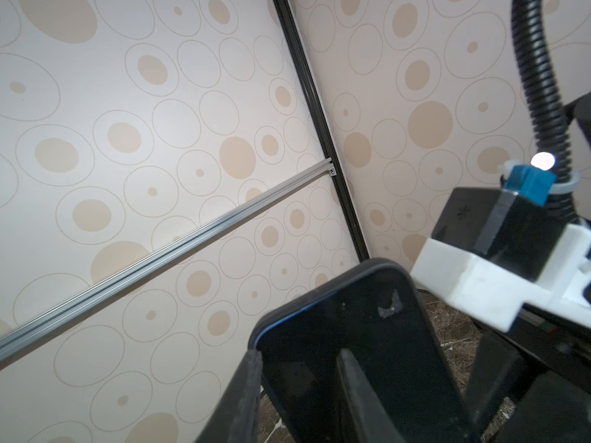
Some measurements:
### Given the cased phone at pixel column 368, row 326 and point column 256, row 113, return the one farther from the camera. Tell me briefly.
That would be point column 256, row 113.

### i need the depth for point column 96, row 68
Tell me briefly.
Around 493 mm.

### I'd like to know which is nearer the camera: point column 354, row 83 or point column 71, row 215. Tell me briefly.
Point column 71, row 215, I think.

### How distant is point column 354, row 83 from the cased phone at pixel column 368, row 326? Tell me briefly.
I get 745 mm.

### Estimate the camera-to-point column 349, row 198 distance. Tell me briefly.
Approximately 884 mm.

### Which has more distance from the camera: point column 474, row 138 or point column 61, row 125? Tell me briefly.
The more distant is point column 474, row 138.

